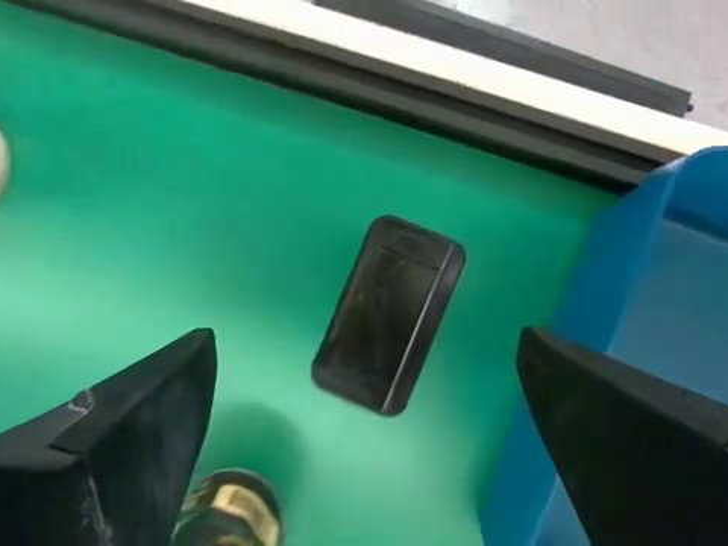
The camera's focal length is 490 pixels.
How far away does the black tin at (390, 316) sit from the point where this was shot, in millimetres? Looks like 150 millimetres.
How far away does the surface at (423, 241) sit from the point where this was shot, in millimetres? Looks like 150 millimetres.
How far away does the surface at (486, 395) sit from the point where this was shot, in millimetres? Looks like 233 millimetres.
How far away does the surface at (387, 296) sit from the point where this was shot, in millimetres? Looks like 150 millimetres.
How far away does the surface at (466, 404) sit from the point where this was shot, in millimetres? Looks like 233 millimetres.
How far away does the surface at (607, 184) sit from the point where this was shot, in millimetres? Looks like 228 millimetres.
